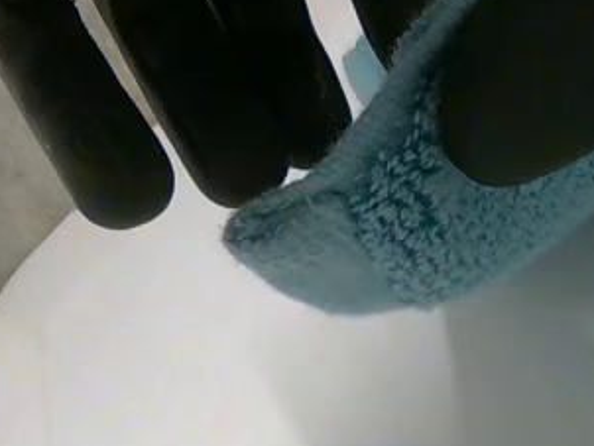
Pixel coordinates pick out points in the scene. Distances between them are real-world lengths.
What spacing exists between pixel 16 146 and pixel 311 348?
0.45 metres

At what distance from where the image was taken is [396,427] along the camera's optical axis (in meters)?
0.26

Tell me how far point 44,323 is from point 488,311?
408 mm

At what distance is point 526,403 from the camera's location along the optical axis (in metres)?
0.22

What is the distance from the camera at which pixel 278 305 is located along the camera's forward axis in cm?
36.0

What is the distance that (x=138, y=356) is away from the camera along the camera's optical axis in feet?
1.42

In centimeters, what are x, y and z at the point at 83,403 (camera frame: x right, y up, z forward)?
(-12.1, -10.3, 44.5)

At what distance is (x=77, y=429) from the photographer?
16.93 inches

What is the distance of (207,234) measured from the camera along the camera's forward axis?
0.47 m

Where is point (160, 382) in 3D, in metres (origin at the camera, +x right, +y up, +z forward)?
(-0.069, -0.081, 0.397)

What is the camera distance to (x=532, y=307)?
24.5 cm

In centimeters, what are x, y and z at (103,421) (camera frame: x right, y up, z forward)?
(-10.2, -10.5, 41.4)

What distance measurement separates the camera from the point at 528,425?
0.717 feet

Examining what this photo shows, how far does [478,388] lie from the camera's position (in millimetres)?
240
